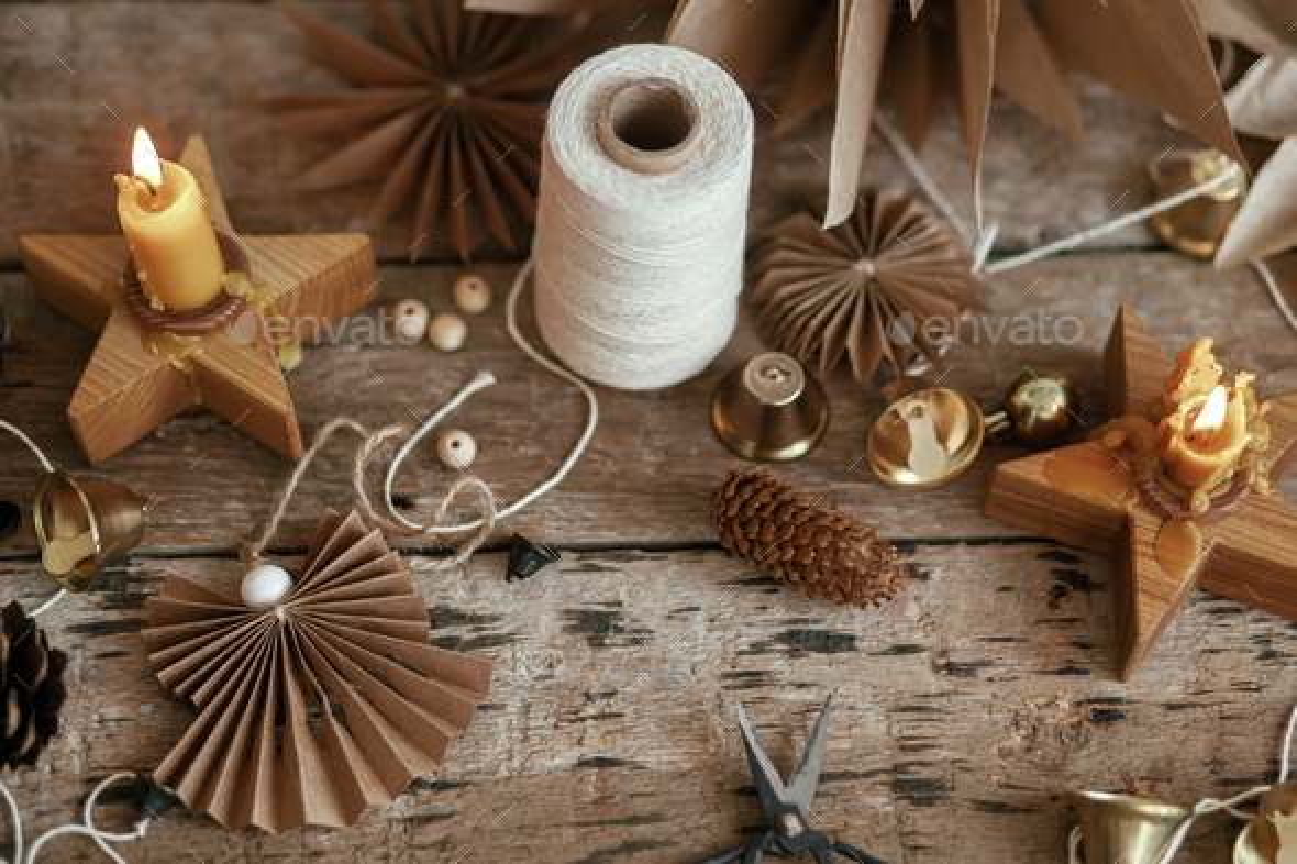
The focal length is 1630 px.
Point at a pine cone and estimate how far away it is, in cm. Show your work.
Location: (803, 539)
Opposite edges: (717, 491), (895, 592)
Size in pixels = sqrt((895 - 717)^2 + (592 - 491)^2) = 205 px
Actual size ≈ 7.1 cm
Depth = focal length * actual size / size in pixels = 1630 * 7.1 / 205 = 56.5 cm
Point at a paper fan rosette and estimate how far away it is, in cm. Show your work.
Location: (311, 687)
Opposite edges: (157, 770), (491, 660)
Size in pixels = sqrt((491 - 157)^2 + (770 - 660)^2) = 352 px
Actual size ≈ 11.9 cm
Depth = focal length * actual size / size in pixels = 1630 * 11.9 / 352 = 55.1 cm
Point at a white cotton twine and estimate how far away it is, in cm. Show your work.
Location: (643, 229)
Opposite edges: (625, 388), (656, 45)
Size in pixels = sqrt((656 - 625)^2 + (388 - 45)^2) = 344 px
Actual size ≈ 11.8 cm
Depth = focal length * actual size / size in pixels = 1630 * 11.8 / 344 = 55.9 cm
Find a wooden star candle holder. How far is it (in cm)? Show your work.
Location: (196, 359)
Opposite edges: (95, 350), (372, 284)
Size in pixels = sqrt((372 - 95)^2 + (350 - 284)^2) = 285 px
Actual size ≈ 10.3 cm
Depth = focal length * actual size / size in pixels = 1630 * 10.3 / 285 = 58.9 cm
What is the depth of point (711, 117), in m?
0.548
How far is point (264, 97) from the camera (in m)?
0.656
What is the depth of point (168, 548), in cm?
58.3
